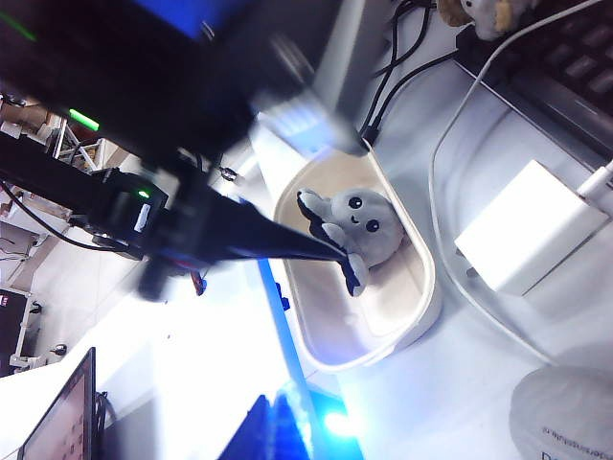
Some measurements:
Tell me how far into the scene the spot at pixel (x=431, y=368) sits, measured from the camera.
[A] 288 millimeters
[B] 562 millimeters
A
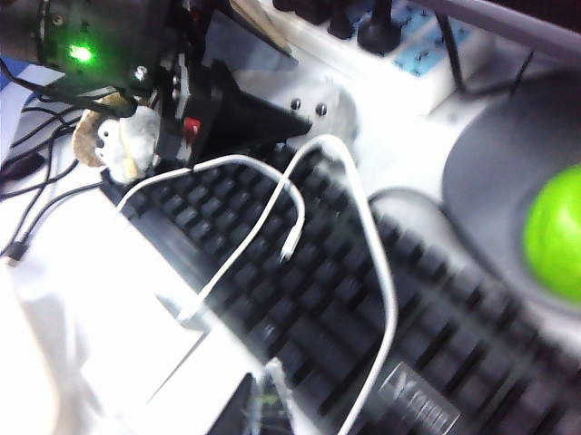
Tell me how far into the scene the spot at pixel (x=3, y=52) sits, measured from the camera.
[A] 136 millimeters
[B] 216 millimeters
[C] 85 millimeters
B
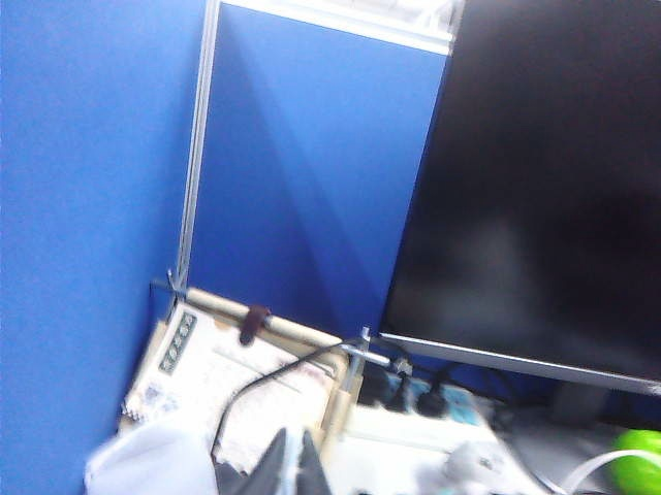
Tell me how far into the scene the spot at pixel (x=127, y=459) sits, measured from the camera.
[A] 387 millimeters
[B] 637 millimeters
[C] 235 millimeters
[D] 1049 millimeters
A
